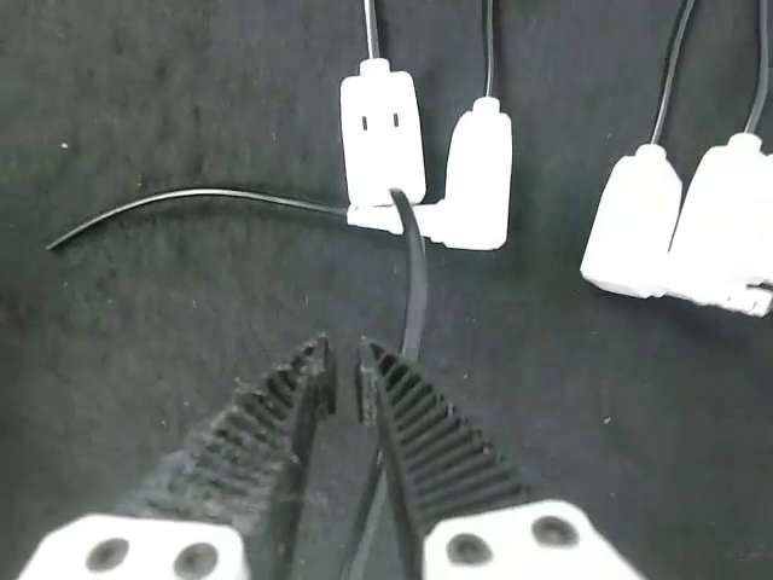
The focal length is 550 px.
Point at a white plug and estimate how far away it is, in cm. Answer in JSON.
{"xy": [379, 108], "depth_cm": 20.7}
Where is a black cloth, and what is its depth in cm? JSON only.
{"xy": [629, 405], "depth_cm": 22.8}
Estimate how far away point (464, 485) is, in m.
0.087
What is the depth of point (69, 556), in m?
0.071
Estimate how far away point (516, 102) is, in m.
0.226
